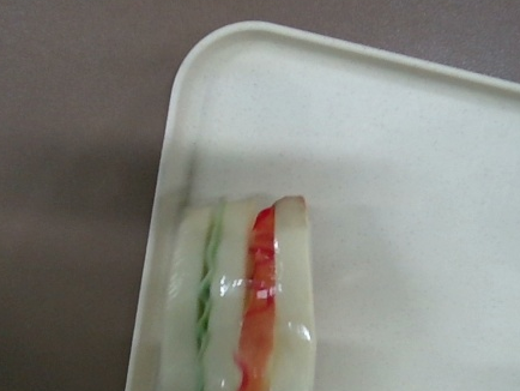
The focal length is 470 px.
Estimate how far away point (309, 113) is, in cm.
19.7
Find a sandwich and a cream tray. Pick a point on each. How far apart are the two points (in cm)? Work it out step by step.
Sandwich: at (242, 302), depth ~ 13.8 cm
Cream tray: at (487, 245), depth ~ 20.4 cm
Gap in the image plane ~ 10.1 cm
Depth gap = 20.4 - 13.8 = 6.6 cm
Straight-line distance = sqrt(gap in the image plane**2 + depth gap**2) = sqrt(10.1**2 + 6.6**2) = 12.1 cm
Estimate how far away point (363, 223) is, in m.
0.20
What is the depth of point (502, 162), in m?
0.20
